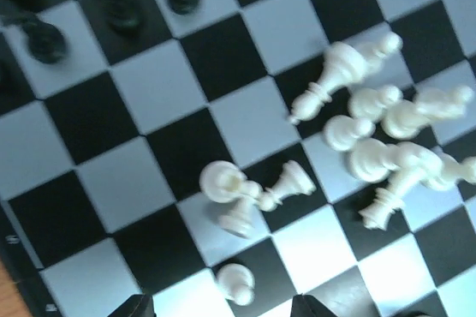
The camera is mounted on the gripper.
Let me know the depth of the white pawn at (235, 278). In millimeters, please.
143 millimeters

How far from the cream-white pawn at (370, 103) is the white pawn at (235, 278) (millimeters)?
95 millimeters

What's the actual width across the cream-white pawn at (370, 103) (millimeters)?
15 millimeters

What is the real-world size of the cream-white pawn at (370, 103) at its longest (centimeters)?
2.3 centimeters

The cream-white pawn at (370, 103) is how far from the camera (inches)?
5.7 inches

